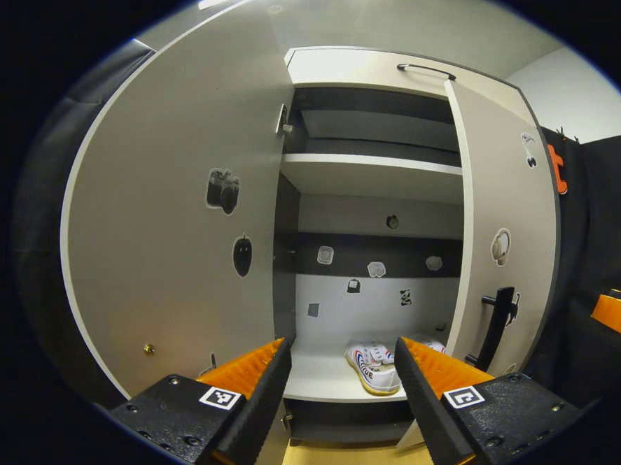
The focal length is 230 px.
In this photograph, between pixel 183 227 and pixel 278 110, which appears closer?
pixel 183 227

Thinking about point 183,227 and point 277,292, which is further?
point 277,292

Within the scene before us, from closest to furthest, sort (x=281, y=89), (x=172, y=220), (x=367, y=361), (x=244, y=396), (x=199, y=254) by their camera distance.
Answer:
(x=244, y=396) < (x=172, y=220) < (x=199, y=254) < (x=281, y=89) < (x=367, y=361)

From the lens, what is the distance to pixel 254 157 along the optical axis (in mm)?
218

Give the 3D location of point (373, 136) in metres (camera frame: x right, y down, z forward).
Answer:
(0.153, -0.285, 0.514)

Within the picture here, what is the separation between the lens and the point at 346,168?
13.61 inches

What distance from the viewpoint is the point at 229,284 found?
179mm

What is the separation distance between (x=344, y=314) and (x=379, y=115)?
1.803 ft

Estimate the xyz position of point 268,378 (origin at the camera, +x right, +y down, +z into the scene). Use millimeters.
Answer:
(-24, 81, 88)

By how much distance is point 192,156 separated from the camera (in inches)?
4.73

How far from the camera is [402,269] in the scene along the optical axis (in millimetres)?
530

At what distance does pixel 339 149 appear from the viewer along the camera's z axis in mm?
567

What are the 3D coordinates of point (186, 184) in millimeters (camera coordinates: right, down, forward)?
(-77, -34, 120)

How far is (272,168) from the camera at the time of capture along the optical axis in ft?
0.908

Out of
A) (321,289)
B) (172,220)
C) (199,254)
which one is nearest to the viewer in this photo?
(172,220)

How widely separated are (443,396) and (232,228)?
0.193 metres

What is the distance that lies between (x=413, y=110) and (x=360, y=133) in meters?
0.181

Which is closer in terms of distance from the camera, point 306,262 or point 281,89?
point 281,89

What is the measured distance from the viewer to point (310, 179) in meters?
0.428

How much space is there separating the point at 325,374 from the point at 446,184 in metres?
0.492

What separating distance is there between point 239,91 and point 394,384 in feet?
1.652

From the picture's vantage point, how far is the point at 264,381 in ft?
0.277

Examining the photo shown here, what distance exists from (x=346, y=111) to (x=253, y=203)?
32.9 centimetres
